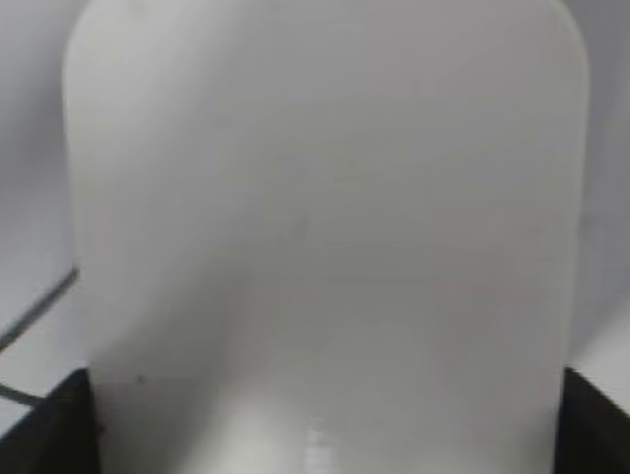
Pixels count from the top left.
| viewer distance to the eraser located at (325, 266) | 10.3 centimeters |
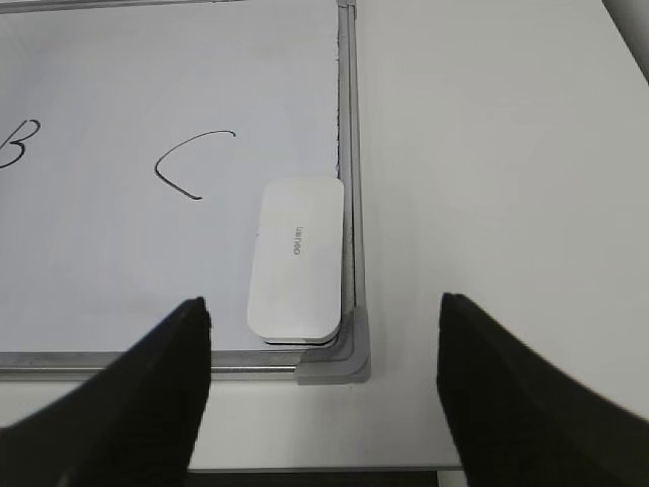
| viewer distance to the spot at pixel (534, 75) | 48.7 centimeters |
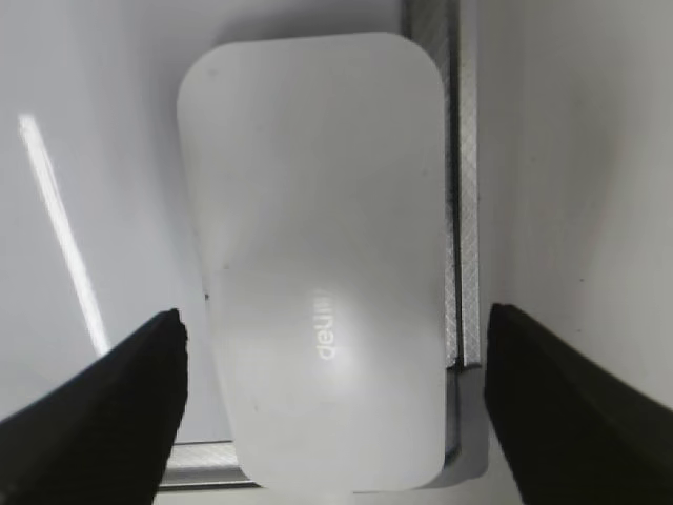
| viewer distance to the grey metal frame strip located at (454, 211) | 16.1 centimeters |
